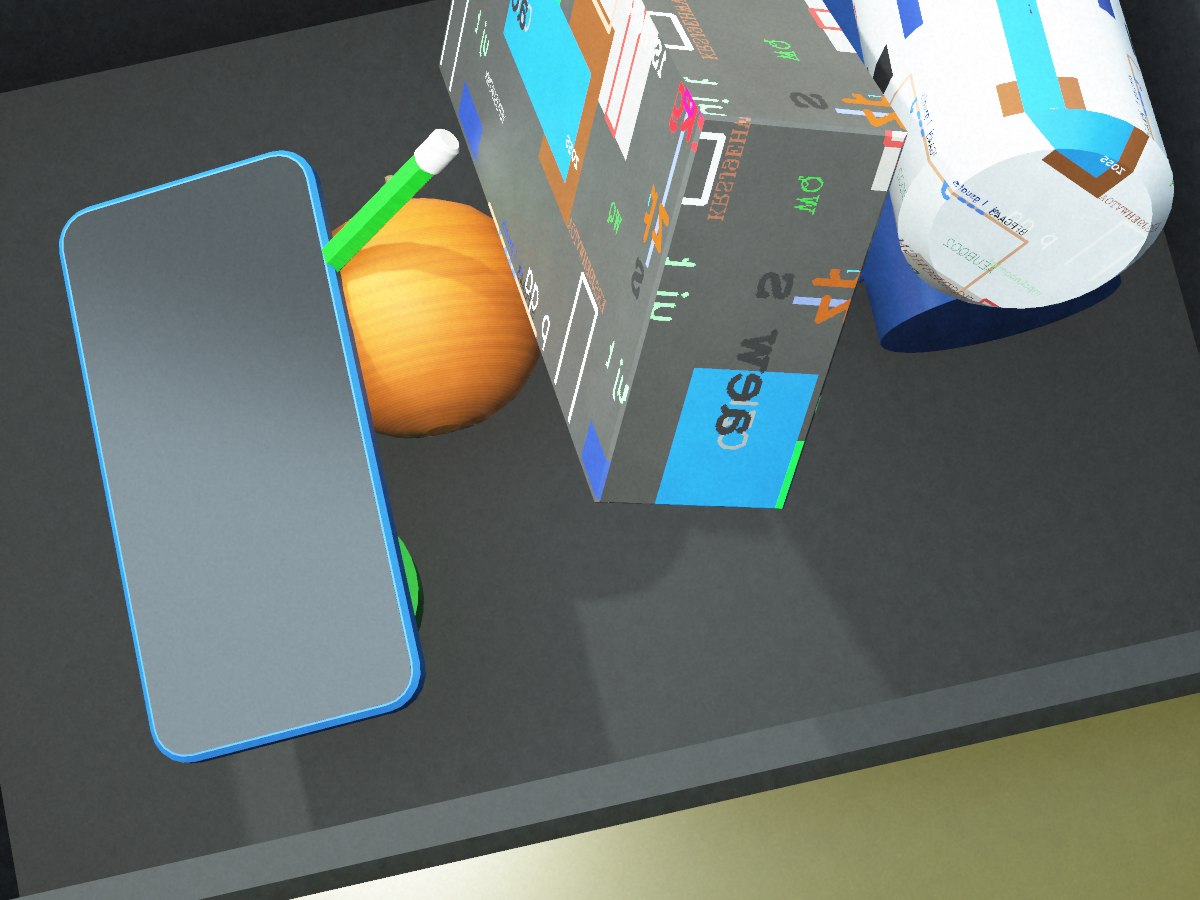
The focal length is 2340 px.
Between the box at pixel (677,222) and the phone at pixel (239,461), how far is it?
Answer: Around 20.5 cm.
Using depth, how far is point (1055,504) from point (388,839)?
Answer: About 23.5 cm apart.
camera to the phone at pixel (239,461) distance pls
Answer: It's roughly 61.1 cm from the lens.
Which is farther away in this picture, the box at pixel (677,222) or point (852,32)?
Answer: Looks like point (852,32).
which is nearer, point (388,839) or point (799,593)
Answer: Point (388,839).
